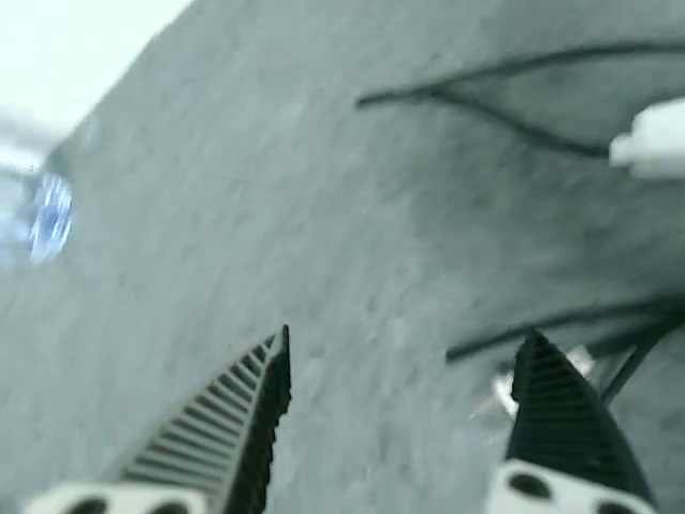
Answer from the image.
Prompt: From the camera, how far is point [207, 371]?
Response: Roughly 11.2 inches.

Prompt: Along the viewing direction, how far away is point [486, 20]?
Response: Approximately 9.8 inches.

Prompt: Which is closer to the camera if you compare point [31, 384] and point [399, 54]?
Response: Pretty sure it's point [399, 54].

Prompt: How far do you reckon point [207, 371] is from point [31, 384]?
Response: Estimated: 6.0 inches.

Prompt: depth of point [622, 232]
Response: The depth is 8.3 inches.

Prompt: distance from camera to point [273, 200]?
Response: 11.2 inches, roughly.

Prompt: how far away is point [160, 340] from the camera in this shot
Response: That's 11.9 inches.

